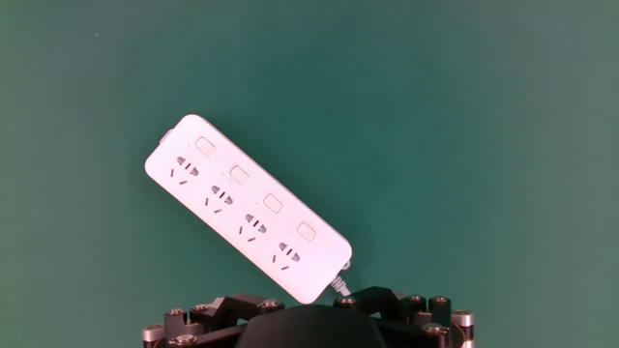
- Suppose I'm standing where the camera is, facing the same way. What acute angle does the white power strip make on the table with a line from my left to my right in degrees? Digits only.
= 41
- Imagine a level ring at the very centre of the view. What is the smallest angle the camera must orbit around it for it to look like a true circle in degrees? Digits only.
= 1
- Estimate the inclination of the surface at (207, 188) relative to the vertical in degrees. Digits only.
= 89
